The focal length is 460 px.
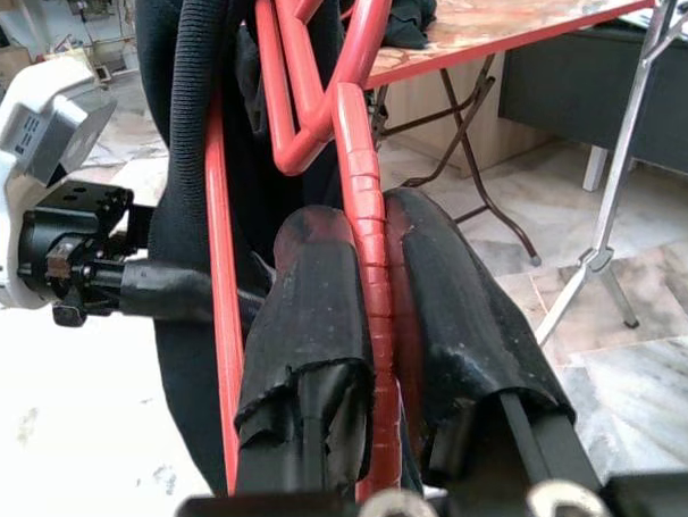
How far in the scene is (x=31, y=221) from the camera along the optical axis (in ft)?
0.673

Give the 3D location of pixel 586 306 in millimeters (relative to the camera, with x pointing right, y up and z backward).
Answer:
(642, -126, -1216)

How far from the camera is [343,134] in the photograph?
0.087 m

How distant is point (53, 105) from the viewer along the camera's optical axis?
180 millimetres

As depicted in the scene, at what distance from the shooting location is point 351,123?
0.087 metres

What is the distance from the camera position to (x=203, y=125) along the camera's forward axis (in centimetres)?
16.2

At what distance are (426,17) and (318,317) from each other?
82.0cm

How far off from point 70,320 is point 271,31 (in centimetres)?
16.6

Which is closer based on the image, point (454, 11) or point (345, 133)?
point (345, 133)

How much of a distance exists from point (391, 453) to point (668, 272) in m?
1.522

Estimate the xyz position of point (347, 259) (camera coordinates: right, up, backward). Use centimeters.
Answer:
(0.1, 0.0, -6.8)

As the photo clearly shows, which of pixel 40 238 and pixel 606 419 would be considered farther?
pixel 606 419

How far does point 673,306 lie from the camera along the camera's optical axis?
118.7 cm

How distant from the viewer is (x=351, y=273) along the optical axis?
0.066 meters

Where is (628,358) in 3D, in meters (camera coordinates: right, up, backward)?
(0.661, -0.232, -1.067)

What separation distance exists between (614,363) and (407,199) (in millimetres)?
1179

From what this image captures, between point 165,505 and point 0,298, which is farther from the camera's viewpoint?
point 165,505

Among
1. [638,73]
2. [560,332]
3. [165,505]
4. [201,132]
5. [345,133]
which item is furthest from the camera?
[560,332]

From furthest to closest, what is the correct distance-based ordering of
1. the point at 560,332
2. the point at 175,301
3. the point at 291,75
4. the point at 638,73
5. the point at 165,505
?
the point at 560,332, the point at 165,505, the point at 638,73, the point at 175,301, the point at 291,75

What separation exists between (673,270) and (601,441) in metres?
0.660

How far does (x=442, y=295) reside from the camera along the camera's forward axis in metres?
0.064

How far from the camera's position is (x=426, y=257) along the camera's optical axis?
6.8 centimetres
